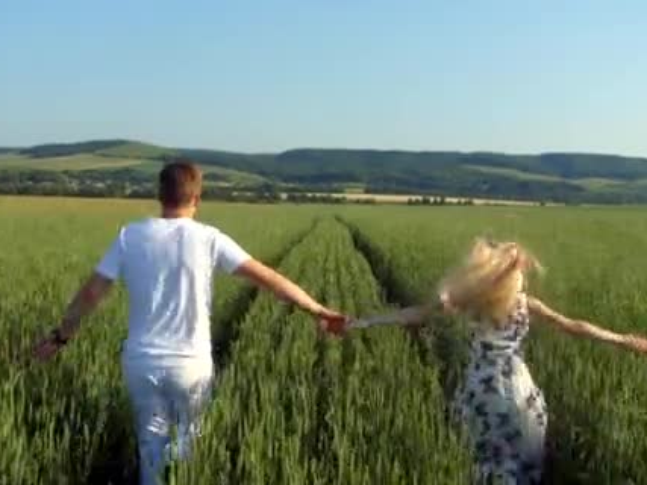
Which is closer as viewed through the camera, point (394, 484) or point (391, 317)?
point (394, 484)

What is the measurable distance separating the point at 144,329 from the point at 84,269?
437 inches

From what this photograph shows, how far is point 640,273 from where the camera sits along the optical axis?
16.5 m

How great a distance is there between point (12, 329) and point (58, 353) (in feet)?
5.94

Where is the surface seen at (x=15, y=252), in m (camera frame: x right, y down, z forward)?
(-5.86, 0.19, 19.61)

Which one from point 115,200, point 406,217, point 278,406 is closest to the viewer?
point 278,406

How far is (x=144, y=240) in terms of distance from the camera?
16.0 feet

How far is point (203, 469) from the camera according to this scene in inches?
171

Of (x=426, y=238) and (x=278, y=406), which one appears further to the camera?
(x=426, y=238)

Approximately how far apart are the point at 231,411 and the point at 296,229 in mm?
30393

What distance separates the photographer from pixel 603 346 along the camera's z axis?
8361 mm

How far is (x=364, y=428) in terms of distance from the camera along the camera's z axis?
18.3 ft

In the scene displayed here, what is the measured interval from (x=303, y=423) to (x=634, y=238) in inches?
1133

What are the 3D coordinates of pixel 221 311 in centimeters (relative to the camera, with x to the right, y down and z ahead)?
(-119, 81, 1217)

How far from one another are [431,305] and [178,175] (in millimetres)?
1590

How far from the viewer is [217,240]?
16.3 feet

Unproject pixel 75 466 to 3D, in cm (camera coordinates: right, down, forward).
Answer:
(-131, 118, 545)

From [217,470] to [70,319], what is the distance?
3.89 ft

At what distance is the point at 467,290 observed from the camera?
554 cm

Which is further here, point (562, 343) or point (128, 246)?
point (562, 343)

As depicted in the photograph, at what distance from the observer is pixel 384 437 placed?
17.2ft

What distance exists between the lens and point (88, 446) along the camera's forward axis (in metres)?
5.44

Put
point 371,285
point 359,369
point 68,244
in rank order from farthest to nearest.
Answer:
point 68,244 → point 371,285 → point 359,369
